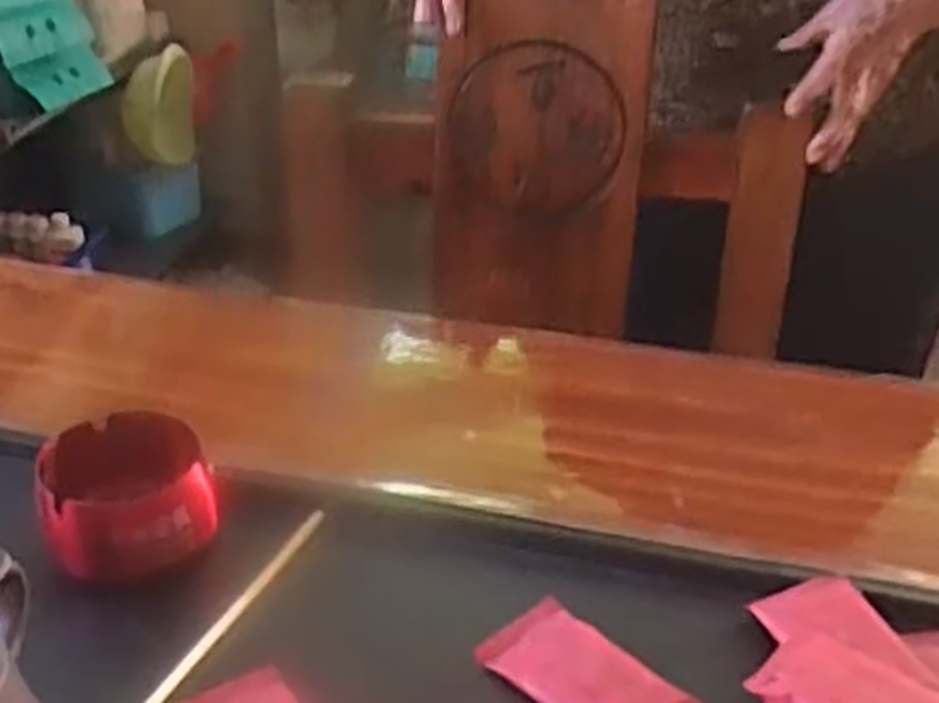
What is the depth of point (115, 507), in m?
0.57
